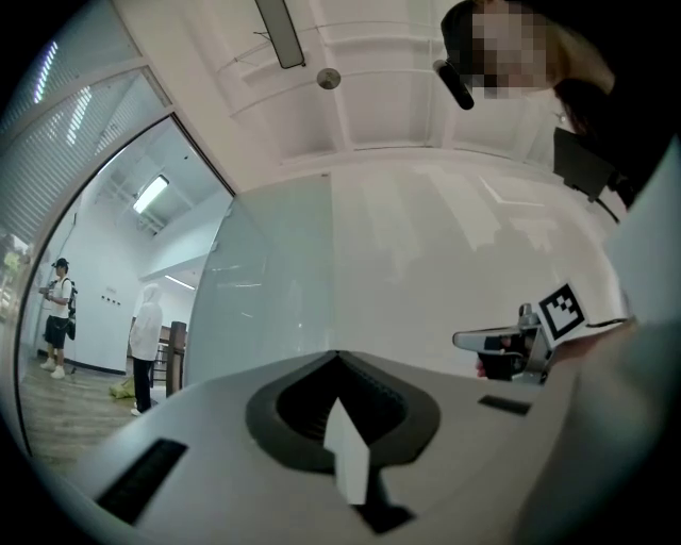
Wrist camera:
The door at [278, 288] has a depth from the camera of 80 cm.
In this photo, of the spot at pixel [281, 347] and the spot at pixel [254, 136], the one closer to the camera is the spot at pixel [281, 347].
Looking at the spot at pixel [249, 148] and the spot at pixel [297, 207], the one further back is the spot at pixel [249, 148].
From the lens, the spot at pixel [477, 310] is about 73 cm away.
Measured from the camera, the spot at pixel [230, 287] is 84 cm away.
The spot at pixel [358, 253] sits 102 cm from the camera.
